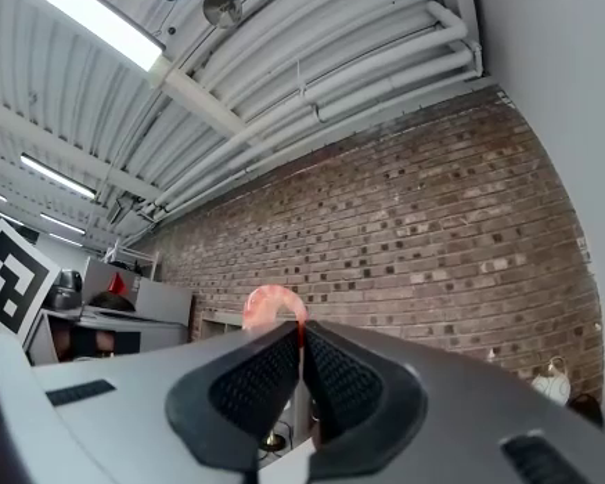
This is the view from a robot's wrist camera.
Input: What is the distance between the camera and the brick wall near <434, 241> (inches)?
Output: The depth is 34.3 inches.
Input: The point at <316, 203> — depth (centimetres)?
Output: Around 132.6 centimetres.
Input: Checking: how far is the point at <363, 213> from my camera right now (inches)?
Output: Somewhere near 44.0 inches.
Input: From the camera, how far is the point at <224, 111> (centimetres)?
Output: Looks like 136.5 centimetres.
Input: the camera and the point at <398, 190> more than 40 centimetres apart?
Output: yes
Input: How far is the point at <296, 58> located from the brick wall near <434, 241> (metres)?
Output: Approximately 1.379 metres.
